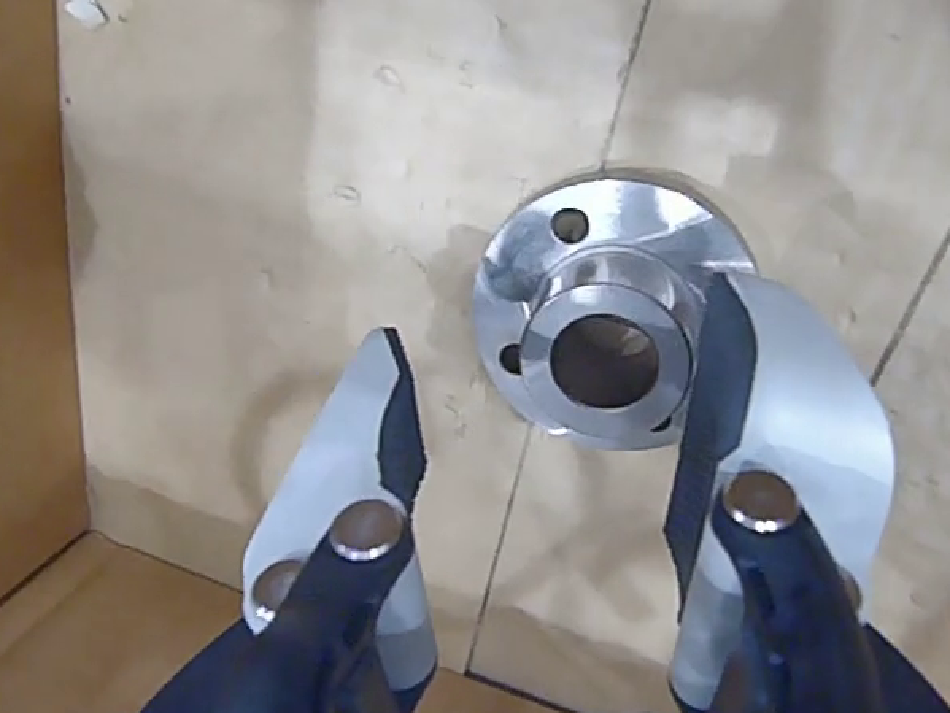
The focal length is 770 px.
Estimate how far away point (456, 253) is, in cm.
15.5
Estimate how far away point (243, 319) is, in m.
0.172
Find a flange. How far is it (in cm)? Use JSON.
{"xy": [588, 296], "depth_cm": 13.8}
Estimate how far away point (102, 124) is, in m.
0.159
